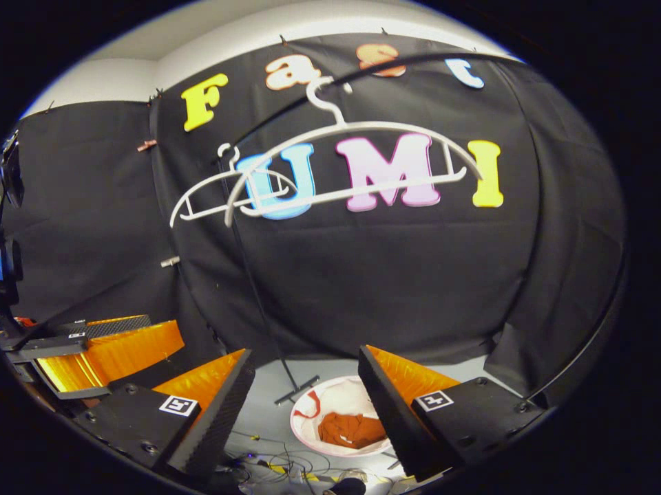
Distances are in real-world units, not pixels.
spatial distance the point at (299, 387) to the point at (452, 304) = 94.4 centimetres
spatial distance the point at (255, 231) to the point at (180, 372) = 118.2 centimetres
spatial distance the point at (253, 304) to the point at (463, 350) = 124.2 centimetres
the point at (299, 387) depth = 99.4 centimetres
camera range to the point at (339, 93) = 62.5 centimetres
